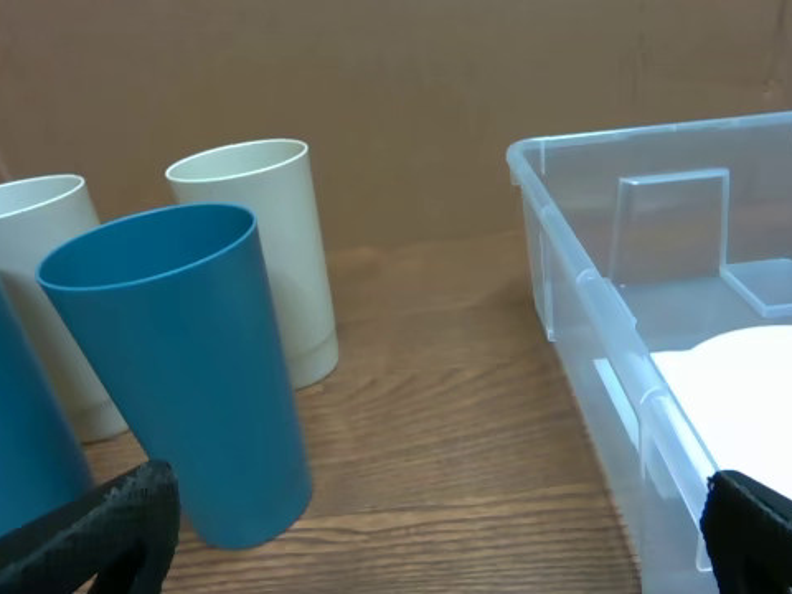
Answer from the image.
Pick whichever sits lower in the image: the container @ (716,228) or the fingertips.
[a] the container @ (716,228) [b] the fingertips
[b]
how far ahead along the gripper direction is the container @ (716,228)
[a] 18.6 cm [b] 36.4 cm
[b]
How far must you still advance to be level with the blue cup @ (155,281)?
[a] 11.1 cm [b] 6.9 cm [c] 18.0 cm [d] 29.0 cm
[a]
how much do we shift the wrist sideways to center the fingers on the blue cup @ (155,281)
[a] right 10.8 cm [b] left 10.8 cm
[b]
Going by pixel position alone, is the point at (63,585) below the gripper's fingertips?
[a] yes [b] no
[a]
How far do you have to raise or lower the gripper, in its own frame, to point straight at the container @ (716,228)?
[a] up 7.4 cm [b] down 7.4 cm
[b]
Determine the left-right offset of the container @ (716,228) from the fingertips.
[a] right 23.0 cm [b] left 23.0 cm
[a]
